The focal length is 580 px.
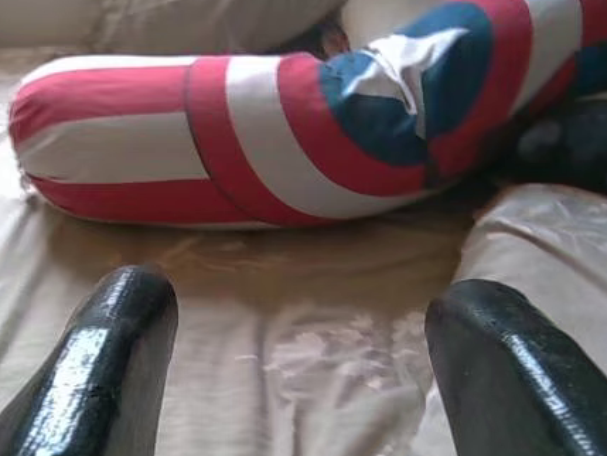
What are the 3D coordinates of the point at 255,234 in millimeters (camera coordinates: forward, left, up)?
(724, 59, -8)

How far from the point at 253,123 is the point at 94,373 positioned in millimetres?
575

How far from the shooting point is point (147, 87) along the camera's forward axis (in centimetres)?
63.9

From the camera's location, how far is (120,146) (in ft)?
2.08

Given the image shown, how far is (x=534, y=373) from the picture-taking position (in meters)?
0.07

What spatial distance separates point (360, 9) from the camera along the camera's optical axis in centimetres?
107.2

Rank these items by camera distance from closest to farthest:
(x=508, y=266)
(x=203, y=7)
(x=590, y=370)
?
(x=590, y=370) → (x=508, y=266) → (x=203, y=7)

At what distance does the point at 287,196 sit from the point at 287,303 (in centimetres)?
12.2

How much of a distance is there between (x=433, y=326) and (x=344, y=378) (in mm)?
459

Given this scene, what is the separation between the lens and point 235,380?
535 mm

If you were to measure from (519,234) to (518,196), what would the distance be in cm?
7.0

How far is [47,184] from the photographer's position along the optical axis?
2.225 feet

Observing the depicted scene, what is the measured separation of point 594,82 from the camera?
690 mm

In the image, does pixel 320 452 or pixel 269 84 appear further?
pixel 269 84

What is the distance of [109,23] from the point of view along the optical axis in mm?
1146

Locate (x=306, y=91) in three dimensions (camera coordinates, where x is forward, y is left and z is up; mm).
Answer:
(634, -4, 147)

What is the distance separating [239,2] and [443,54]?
0.60 m

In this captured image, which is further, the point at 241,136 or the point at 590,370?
the point at 241,136

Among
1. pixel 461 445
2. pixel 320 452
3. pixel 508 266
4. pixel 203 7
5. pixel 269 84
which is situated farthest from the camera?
pixel 203 7

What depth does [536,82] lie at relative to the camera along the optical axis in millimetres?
673

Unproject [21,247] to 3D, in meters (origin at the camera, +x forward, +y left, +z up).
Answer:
(0.687, 0.347, -0.023)

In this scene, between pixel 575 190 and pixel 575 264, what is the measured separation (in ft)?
0.43

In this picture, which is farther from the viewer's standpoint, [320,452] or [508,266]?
[508,266]
